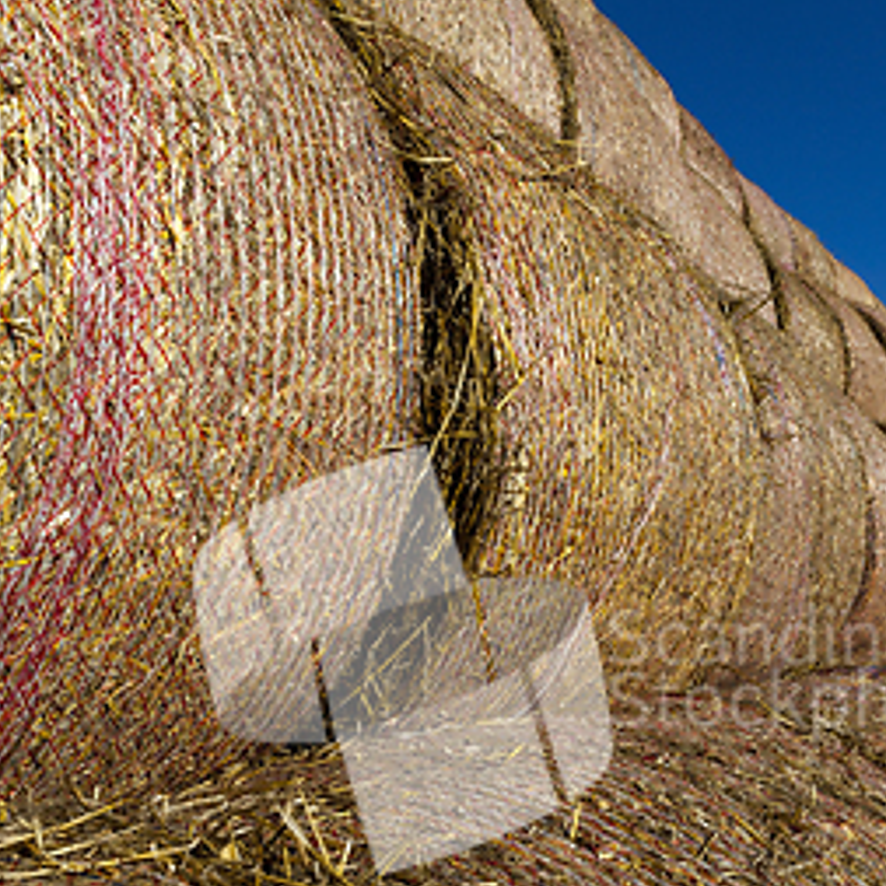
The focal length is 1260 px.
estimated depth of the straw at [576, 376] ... 222 centimeters.
